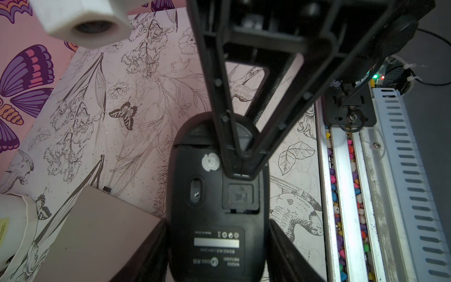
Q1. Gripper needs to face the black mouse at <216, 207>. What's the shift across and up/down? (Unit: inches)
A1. 0.0 to the left, 0.8 up

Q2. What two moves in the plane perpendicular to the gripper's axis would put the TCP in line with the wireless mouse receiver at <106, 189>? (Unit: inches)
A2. 8.6 to the left, 5.3 down

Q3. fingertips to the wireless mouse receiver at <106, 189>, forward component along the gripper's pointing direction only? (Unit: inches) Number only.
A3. 6.8

